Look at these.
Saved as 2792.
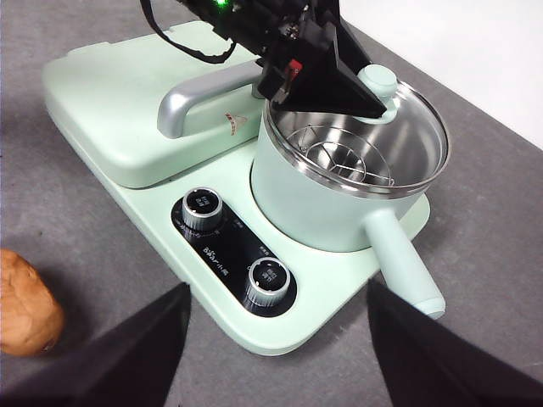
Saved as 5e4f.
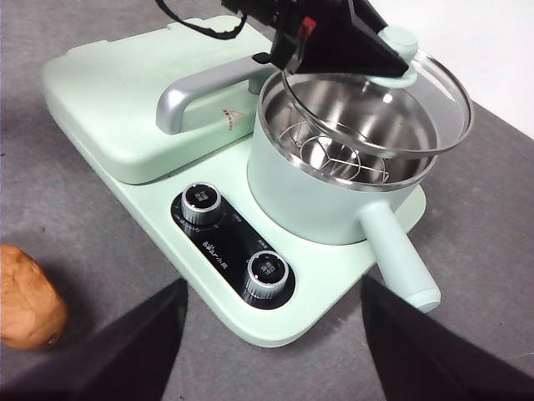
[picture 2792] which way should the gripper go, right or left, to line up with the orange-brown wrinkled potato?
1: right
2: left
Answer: 2: left
